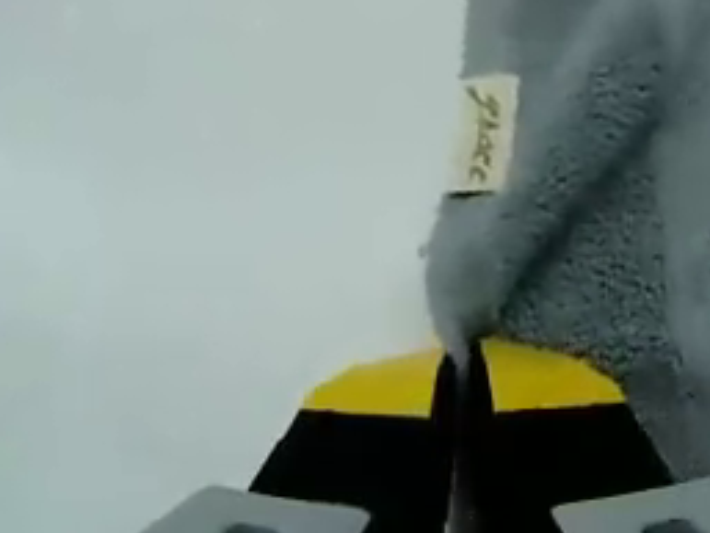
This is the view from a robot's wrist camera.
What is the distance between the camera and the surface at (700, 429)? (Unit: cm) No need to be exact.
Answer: About 11 cm.
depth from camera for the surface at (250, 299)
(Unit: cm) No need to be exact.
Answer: About 16 cm.
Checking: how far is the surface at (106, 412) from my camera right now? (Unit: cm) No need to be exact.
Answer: About 16 cm.
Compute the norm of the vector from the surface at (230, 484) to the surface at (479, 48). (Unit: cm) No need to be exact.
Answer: About 14 cm.
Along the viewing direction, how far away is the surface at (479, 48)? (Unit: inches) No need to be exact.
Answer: About 7 in.
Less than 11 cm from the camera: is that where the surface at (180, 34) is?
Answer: Nope.
